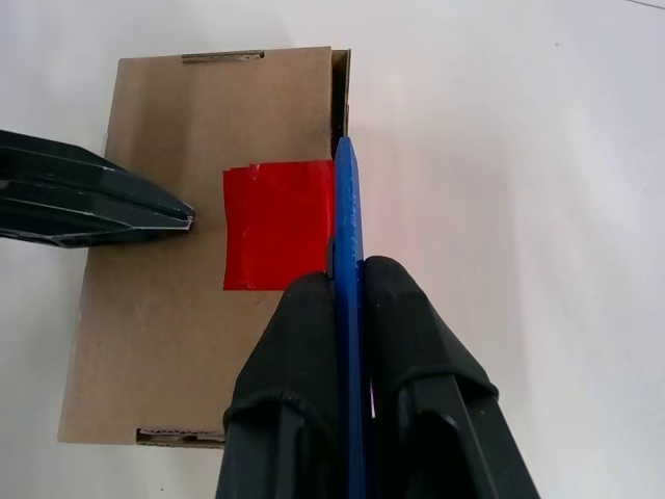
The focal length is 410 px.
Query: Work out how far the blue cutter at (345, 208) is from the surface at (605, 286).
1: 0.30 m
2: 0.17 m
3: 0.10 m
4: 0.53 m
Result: 2
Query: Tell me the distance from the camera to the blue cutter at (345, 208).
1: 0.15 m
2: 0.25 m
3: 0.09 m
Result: 3
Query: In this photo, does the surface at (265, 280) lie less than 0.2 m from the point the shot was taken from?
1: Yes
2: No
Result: 1
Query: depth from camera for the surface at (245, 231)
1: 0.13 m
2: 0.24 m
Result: 1
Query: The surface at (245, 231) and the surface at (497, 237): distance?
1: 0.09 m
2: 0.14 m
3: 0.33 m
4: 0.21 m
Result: 2
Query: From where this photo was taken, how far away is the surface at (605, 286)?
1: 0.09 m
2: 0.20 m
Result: 2
